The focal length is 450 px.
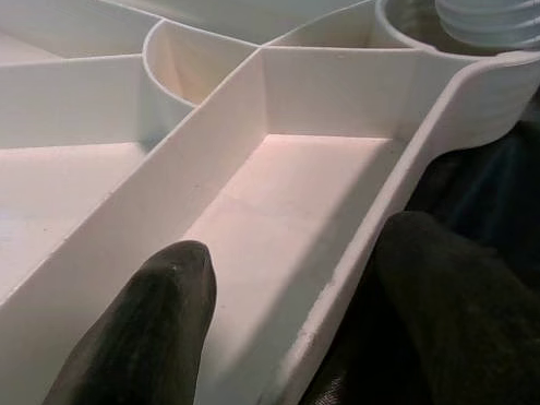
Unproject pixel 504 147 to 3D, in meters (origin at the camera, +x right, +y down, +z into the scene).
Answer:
(0.080, -0.019, 0.152)

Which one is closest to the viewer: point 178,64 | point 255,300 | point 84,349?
point 84,349

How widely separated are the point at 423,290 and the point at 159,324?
4.4 centimetres

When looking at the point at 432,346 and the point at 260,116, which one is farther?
the point at 260,116

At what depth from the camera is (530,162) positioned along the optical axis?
14.8 cm

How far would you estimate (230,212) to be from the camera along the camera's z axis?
150 mm

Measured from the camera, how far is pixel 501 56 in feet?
0.435

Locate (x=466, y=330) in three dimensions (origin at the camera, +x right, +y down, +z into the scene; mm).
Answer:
(29, 19, 65)

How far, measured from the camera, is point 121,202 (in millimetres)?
117

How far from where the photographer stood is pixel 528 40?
5.15 inches

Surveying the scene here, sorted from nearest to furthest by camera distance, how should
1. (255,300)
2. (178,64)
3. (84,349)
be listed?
1. (84,349)
2. (255,300)
3. (178,64)

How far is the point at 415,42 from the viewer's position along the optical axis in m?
0.143

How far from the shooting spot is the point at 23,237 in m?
0.157

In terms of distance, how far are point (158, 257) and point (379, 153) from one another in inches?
4.05

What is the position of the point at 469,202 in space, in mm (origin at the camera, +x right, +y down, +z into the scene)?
(65, 0, 144)

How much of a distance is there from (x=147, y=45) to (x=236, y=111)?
0.149 feet

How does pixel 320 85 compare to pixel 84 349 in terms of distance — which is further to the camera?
pixel 320 85

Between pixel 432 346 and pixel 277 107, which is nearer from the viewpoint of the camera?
pixel 432 346

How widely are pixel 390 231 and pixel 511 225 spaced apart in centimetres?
6.2

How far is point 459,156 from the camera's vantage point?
0.505 feet

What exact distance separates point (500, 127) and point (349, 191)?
2.18 inches

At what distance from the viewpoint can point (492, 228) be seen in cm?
13.4
